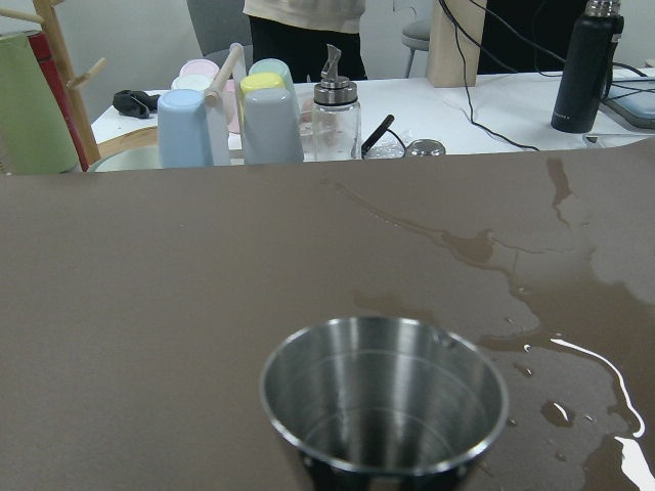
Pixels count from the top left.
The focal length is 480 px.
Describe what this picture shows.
A metal cup is in front on a brown surface with spilled liquid, while a white table behind holds pastel cups on a rack, a glass dispenser and a dark bottle, with a person standing beyond it.
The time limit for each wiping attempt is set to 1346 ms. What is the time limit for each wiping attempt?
The time limit is 1346 ms.
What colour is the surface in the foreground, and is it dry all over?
It is a brownish-grey surface, and it is wet on the right side.
From this vantage point, how far off is the spot at x=447, y=89 in inches?
42.0
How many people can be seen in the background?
One person is partly visible.
whether the spot at x=156, y=376 is farther from the viewer than the spot at x=310, y=216
no
